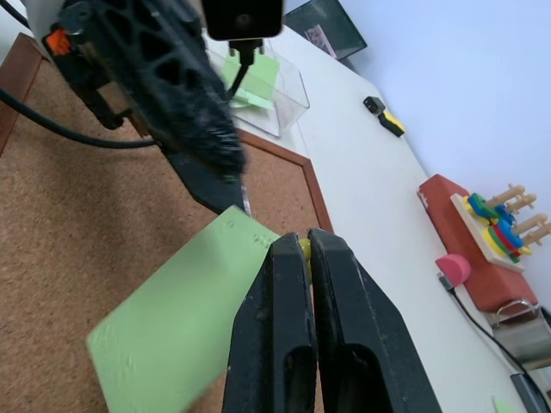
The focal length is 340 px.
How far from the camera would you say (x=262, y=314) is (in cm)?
6.6

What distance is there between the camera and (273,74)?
436 millimetres

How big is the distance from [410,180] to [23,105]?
0.627 metres

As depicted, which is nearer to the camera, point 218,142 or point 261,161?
point 218,142

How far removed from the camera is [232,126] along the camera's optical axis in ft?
0.352

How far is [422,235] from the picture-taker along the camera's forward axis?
541mm

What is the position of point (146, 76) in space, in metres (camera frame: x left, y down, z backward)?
(0.036, -0.039, -0.099)

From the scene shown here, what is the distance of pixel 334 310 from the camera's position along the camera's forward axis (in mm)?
65

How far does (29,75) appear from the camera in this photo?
0.758 ft

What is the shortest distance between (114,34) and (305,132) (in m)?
0.396

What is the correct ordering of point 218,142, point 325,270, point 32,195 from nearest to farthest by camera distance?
point 325,270
point 218,142
point 32,195

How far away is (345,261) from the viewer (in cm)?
7.6

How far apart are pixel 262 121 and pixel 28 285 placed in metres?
0.315

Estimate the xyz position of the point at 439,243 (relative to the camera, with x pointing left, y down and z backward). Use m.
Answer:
(-0.290, 0.062, -0.567)

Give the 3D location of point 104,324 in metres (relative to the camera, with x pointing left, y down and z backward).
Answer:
(0.058, 0.042, -0.118)

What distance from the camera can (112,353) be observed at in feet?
0.359

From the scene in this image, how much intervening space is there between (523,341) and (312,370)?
555mm

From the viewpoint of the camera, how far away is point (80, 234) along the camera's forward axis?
0.188m

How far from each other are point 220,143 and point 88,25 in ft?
0.183

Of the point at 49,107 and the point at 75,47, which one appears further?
the point at 49,107

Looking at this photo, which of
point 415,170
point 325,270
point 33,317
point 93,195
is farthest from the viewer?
point 415,170

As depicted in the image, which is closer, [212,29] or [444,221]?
[212,29]

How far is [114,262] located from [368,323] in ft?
0.548
